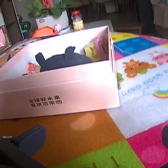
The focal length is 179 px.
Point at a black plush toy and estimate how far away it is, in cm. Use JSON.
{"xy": [62, 61], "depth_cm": 24.2}
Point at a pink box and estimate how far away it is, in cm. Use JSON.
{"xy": [53, 94], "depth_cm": 22.8}
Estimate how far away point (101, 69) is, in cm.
21.0
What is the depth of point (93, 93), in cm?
22.6
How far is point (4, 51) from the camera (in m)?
2.179
